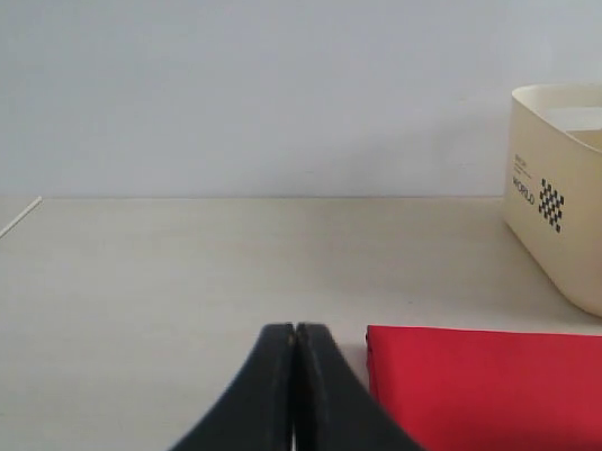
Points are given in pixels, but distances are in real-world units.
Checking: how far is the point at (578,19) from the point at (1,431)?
Around 65 cm.
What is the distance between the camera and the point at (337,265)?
Around 55 cm.
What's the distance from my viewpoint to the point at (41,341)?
Around 45 cm.
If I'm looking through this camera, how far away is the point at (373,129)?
Around 66 cm.
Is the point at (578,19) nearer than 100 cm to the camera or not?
Yes.
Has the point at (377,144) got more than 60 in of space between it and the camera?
No.
